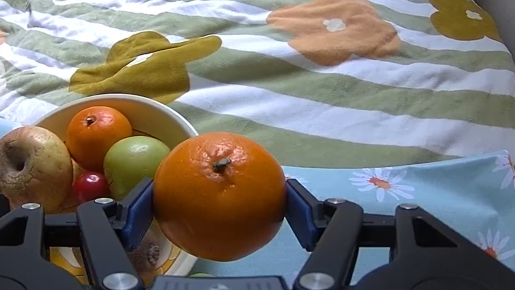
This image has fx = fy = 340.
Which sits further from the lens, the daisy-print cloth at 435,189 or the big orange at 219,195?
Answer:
The daisy-print cloth.
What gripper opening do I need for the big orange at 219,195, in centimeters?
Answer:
5.0 centimeters.
